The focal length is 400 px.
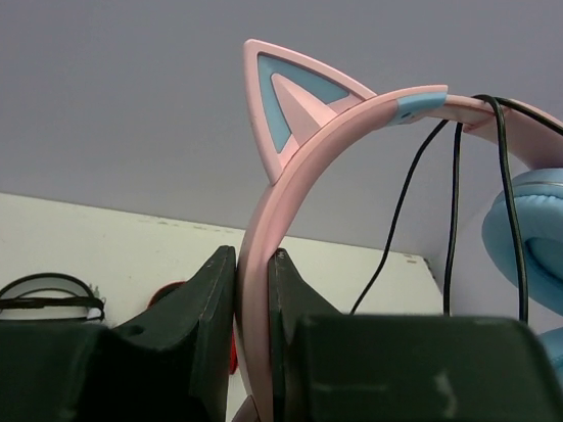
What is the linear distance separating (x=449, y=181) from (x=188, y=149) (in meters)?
0.574

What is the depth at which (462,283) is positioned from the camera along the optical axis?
0.996 metres

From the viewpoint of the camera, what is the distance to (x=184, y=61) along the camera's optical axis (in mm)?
627

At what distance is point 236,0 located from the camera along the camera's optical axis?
578 mm

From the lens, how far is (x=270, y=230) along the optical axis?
0.424 feet

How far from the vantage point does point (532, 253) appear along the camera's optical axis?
0.619ft

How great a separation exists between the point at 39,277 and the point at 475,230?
3.088ft

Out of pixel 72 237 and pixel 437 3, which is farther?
pixel 72 237

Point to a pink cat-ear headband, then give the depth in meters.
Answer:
[346,126], 0.145 meters

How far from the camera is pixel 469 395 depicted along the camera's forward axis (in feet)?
0.102

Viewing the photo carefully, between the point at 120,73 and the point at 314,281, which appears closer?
the point at 120,73

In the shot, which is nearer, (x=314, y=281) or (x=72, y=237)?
(x=72, y=237)

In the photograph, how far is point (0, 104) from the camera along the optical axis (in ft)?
2.053

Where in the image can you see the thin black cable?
(395, 219)

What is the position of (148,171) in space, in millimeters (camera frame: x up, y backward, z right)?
(77, -762, -257)

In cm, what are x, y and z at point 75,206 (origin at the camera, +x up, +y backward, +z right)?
(0.8, -77.9, -41.3)

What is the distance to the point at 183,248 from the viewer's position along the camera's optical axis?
0.803 metres

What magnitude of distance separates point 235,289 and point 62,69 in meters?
0.624

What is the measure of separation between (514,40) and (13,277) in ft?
3.054
